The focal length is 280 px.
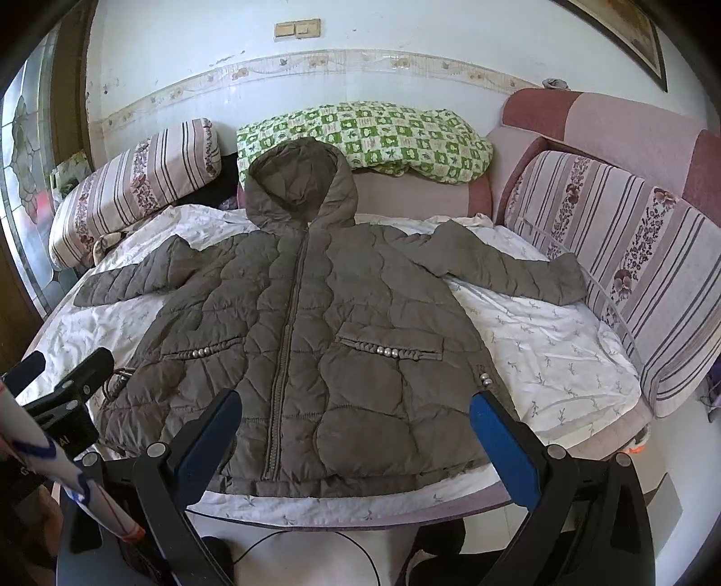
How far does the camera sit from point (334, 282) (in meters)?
0.49

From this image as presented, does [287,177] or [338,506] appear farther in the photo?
[287,177]

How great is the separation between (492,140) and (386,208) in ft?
1.80

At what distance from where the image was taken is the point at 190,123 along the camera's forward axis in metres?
0.69

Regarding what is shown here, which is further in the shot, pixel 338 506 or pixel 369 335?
pixel 369 335

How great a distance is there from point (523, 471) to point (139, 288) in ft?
2.25

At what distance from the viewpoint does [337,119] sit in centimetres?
63.1

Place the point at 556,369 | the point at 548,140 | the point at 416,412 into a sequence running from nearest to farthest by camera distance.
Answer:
the point at 416,412
the point at 556,369
the point at 548,140

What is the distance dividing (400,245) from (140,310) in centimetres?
56.7

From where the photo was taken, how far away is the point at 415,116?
2.144ft

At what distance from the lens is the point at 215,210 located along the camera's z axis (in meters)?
0.74

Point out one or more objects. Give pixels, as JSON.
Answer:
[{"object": "striped cushion", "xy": [631, 271]}, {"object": "black cable", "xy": [351, 539]}]

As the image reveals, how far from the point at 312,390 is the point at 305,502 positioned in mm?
124

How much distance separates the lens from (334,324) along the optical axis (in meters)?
0.40

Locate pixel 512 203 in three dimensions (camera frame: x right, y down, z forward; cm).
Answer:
(49.7, -34.3, 73.3)

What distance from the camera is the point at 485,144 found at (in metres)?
0.73

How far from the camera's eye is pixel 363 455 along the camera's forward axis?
0.23 metres

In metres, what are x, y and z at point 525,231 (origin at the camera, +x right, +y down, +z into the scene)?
(0.501, -0.238, 0.686)
